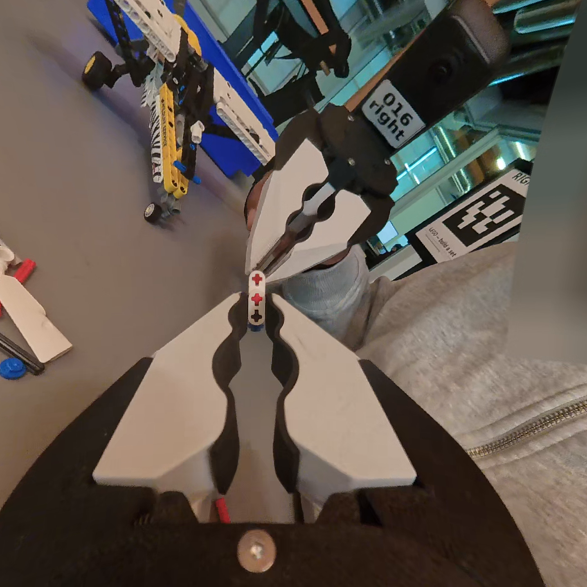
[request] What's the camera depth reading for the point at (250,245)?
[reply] 17.5 cm.
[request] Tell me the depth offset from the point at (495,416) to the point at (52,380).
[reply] -10.5 cm.
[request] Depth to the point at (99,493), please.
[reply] 5.4 cm.
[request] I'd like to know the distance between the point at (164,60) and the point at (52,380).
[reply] 31.6 cm.
